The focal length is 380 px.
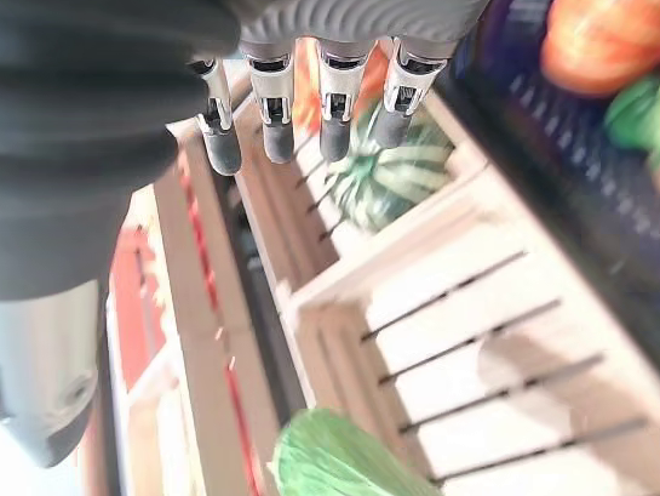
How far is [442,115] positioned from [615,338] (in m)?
0.329

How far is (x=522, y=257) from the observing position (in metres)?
0.564

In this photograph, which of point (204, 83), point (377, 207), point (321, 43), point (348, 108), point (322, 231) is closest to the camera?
point (204, 83)

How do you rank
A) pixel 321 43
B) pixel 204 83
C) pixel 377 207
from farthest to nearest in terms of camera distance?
pixel 377 207 > pixel 321 43 > pixel 204 83

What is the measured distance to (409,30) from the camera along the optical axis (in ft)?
0.297

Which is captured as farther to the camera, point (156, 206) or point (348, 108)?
point (156, 206)

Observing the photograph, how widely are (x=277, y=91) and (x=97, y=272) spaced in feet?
0.354

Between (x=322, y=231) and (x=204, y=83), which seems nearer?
(x=204, y=83)

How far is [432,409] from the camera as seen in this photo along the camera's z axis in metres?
0.607

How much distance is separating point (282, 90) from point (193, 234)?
56.7 centimetres

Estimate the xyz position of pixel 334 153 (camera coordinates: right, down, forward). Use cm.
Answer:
(0.2, -5.3, 21.5)

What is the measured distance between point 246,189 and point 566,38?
533 millimetres

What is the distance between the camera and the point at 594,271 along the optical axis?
0.440 m

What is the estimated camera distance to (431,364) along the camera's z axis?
2.035 ft

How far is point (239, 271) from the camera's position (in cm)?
68.4

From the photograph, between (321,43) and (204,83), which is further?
(321,43)

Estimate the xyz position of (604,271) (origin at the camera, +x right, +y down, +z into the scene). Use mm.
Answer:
(306, 26, 446)

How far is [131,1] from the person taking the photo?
44 mm

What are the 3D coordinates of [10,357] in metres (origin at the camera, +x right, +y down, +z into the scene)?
(-0.050, 0.017, 0.058)

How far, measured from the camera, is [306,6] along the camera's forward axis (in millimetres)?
75

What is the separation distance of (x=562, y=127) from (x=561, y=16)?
13.8 centimetres

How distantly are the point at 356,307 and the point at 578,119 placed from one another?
436 millimetres

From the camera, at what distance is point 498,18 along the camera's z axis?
55.6cm
